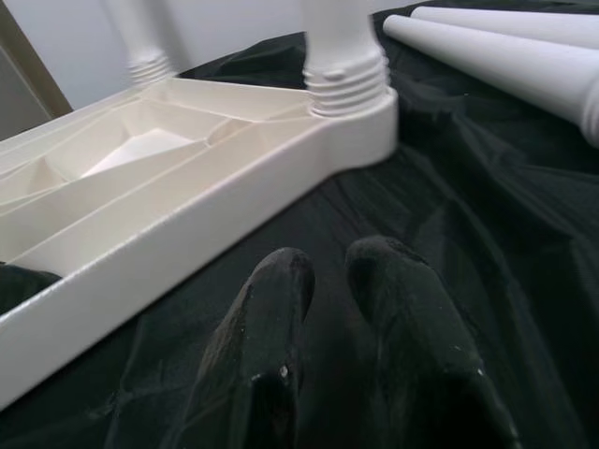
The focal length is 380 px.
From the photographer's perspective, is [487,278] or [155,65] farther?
[155,65]

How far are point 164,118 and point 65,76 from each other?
0.265m

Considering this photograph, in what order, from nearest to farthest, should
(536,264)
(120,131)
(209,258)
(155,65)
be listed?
(536,264) → (209,258) → (120,131) → (155,65)

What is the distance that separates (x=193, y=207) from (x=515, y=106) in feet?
0.619

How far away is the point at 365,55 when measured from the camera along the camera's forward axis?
0.180 metres

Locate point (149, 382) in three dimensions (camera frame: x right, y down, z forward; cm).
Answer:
(-5.2, 5.6, 13.0)

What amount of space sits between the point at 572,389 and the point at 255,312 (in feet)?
0.271

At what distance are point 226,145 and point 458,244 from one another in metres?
0.135

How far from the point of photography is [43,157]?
301 millimetres

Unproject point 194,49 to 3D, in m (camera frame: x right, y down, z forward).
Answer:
(-0.138, -0.227, 0.500)

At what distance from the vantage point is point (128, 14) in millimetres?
473

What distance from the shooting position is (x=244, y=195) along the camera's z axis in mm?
172

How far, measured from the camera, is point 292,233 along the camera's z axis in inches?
6.99

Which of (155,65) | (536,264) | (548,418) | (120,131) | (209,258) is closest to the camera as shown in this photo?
(548,418)

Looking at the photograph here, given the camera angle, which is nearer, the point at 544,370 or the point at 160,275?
the point at 544,370

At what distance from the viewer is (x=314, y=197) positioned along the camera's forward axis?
0.197m

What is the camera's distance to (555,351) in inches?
3.94

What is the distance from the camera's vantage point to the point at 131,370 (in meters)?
0.136

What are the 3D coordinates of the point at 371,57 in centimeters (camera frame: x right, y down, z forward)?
(3.5, -7.8, 18.0)

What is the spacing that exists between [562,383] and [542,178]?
0.091 meters

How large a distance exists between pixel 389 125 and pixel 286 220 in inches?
2.94

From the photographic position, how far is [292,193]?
0.193 m

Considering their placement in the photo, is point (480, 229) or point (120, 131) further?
point (120, 131)
